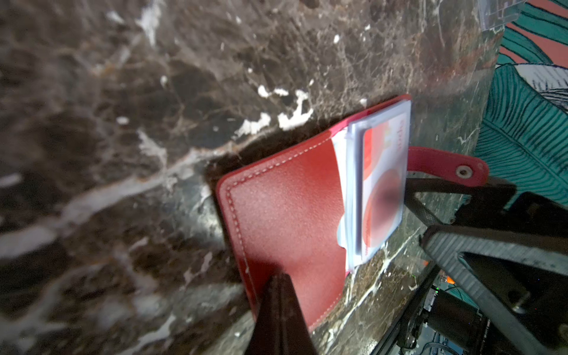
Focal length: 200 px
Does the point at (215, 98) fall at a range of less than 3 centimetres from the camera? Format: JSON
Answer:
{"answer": false}
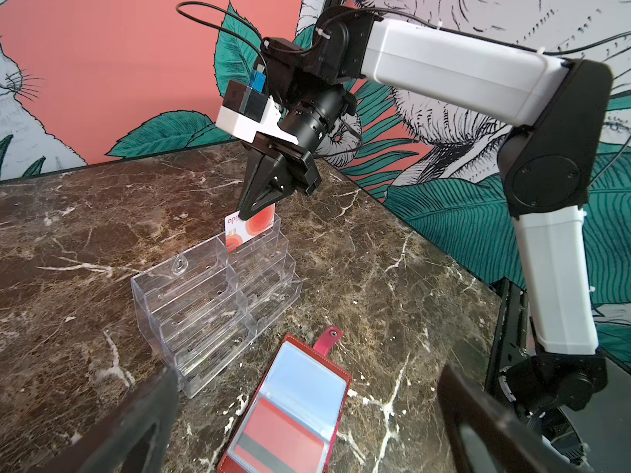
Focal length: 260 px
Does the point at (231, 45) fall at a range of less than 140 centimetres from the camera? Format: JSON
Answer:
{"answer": true}
